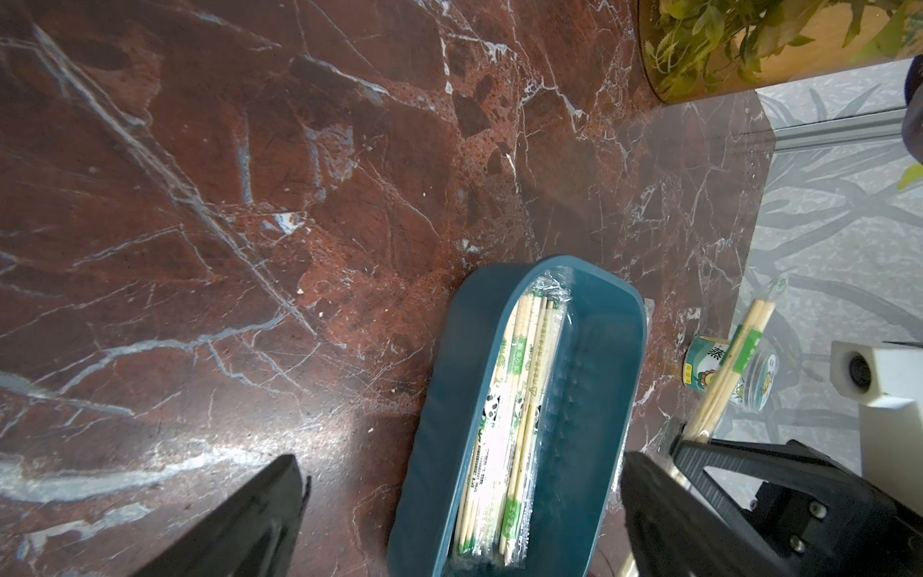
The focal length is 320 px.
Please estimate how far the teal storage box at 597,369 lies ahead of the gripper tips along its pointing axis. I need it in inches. About 6.0 inches, forward only.
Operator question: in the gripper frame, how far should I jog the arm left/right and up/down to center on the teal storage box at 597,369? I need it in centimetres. Go 11.8 centimetres to the right and 9.5 centimetres down.
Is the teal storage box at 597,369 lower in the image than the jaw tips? No.
